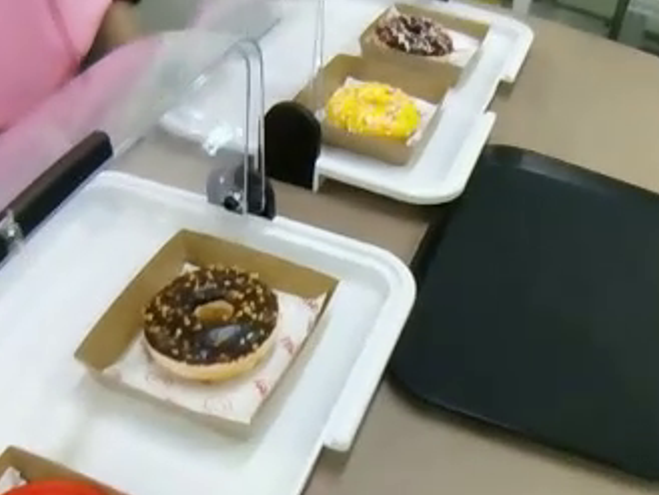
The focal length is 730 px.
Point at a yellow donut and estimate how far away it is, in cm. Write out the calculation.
Position in the image: (379, 111)
Edges: (329, 102), (420, 117)
Size in the image = sqrt((420 - 329)**2 + (117 - 102)**2) = 92 px
Real size ~ 9.0 cm
Depth = focal length * real size / size in the image = 730 * 9.0 / 92 = 71.4 cm
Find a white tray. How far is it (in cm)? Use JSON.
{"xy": [1, 383], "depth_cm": 45.8}
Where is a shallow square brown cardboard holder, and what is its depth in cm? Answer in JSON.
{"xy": [117, 327], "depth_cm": 47.4}
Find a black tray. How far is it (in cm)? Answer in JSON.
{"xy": [561, 327], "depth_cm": 56.1}
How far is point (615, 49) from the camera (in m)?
0.970
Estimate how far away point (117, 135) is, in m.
0.344
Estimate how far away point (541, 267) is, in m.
0.607
